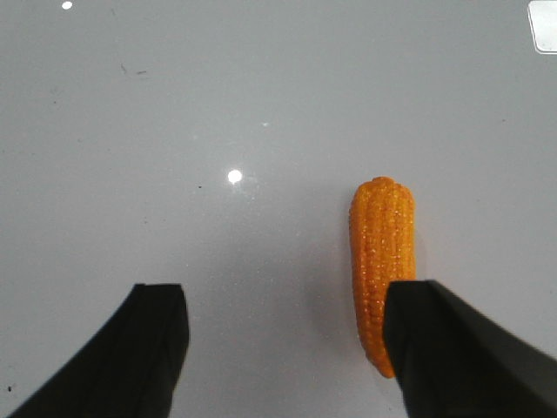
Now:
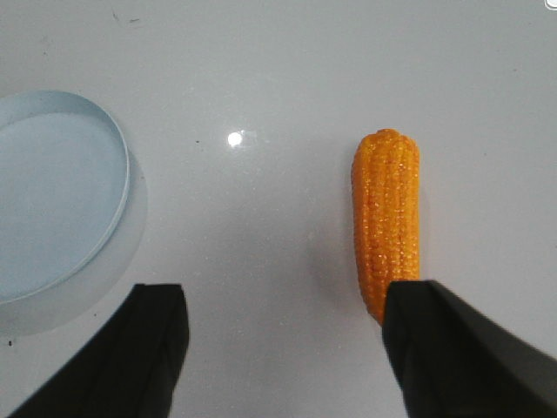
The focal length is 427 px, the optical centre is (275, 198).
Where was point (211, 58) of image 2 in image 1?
[213, 108]
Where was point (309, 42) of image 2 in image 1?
[307, 93]
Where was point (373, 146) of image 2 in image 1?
[369, 194]
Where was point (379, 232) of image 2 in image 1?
[377, 277]
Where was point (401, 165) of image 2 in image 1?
[397, 212]
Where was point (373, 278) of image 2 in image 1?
[372, 324]
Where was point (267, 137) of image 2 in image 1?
[267, 182]
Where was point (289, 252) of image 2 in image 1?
[288, 296]
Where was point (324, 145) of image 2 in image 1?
[322, 191]
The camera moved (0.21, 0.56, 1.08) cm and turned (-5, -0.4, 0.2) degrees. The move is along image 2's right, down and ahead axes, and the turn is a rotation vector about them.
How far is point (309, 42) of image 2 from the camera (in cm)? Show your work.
In image 1: (307, 93)
Lens distortion: small
With the camera's turn undone = (307, 93) rotated by (5, 0.4, -0.2) degrees = (310, 52)
Shift in y = 52 − 42 = 10 px
Pixels from centre = 52 − 198 = -146 px
Depth = (focal length × move down − pixels from centre × move ahead) ÷ shift = (427 × 0.56 − (-146) × 1.08) ÷ 10 = (239.12 − (-157.68)) ÷ 10 = 396.8 ÷ 10 = 39.7 cm
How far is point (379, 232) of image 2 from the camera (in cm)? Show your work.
In image 1: (377, 277)
Lens distortion: small
With the camera's turn undone = (377, 277) rotated by (5, 0.4, -0.2) degrees = (379, 239)
Shift in y = 239 − 232 = 7 px, too small to triangulate
Depth ≈ 27.5 cm
